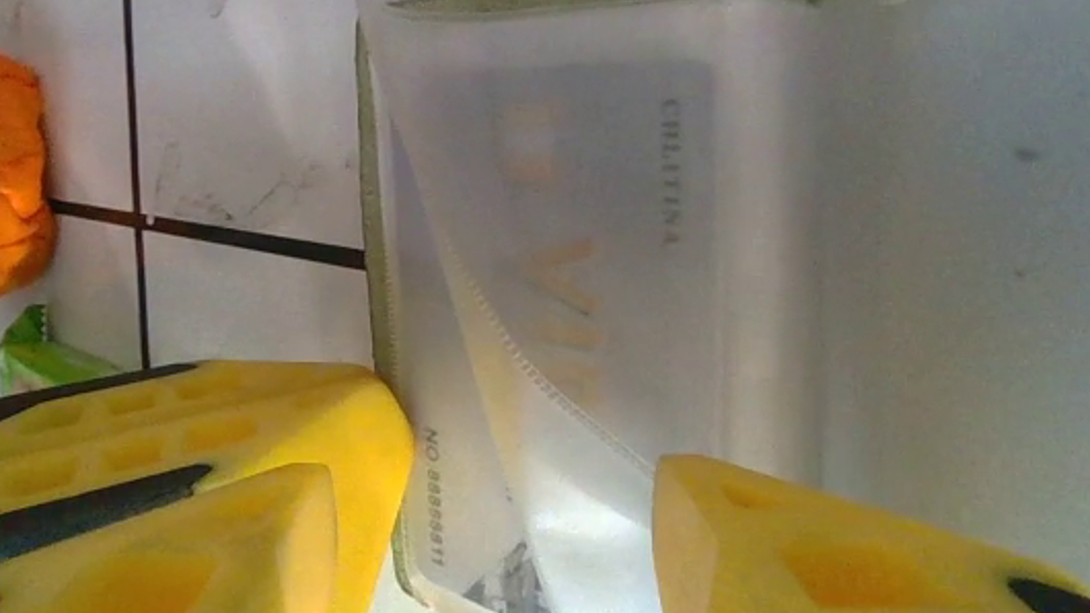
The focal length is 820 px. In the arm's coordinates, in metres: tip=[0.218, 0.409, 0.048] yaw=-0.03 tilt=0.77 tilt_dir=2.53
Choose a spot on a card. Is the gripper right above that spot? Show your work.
Card: at (587, 196)
Spot straight below the gripper: (598, 444)
Error right in the picture ≈ 0.000 m
Error up in the picture ≈ 0.034 m
Picture right, in the arm's axes = (cos(yaw), sin(yaw)) = (cos(-0.03), sin(-0.03)) = (1.000, -0.030)
Picture up, in the arm's axes = (-sin(yaw), cos(yaw)) = (0.030, 1.000)
Move = error right × picture right + error up × picture up = 0.000 × (1.000, -0.030) + 0.034 × (0.030, 1.000) = (0.001, 0.034) m
Goal = tip + move = (0.218, 0.409) + (0.001, 0.034) = (0.219, 0.443) m
Length of the move = √(0.001² + 0.034²) = 0.034 m
Lined up (within 0.02 m)? 0.034 ≥ 0.02, so no
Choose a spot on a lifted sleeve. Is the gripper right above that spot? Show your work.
Lifted sleeve: at (636, 527)
Spot straight below the gripper: (598, 444)
Error right in the picture ≈ 0.005 m
Error up in the picture ≈ -0.011 m
Picture right, in the arm's axes = (cos(yaw), sin(yaw)) = (cos(-0.03), sin(-0.03)) = (1.000, -0.030)
Picture up, in the arm's axes = (-sin(yaw), cos(yaw)) = (0.030, 1.000)
Move = error right × picture right + error up × picture up = 0.005 × (1.000, -0.030) + (-0.011) × (0.030, 1.000) = (0.005, -0.011) m
Goal = tip + move = (0.218, 0.409) + (0.005, -0.011) = (0.223, 0.398) m
Length of the move = √(0.005² + (-0.011)²) = 0.012 m
Lined up (within 0.02 m)? 0.012 < 0.02, so yes
